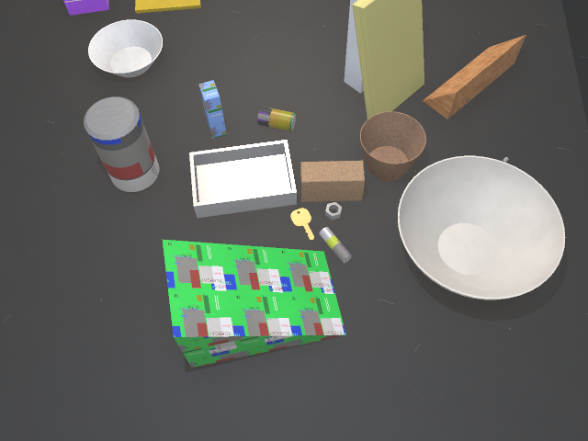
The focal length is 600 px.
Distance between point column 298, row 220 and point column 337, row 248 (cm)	7
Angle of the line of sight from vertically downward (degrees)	30
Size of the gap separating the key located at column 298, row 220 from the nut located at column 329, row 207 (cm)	2
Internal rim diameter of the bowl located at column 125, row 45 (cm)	11
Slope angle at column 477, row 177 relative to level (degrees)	51
